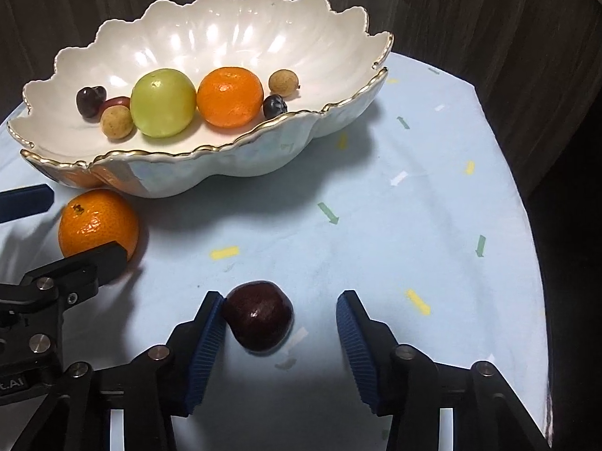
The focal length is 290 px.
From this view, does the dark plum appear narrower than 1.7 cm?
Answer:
no
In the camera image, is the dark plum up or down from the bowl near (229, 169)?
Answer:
down
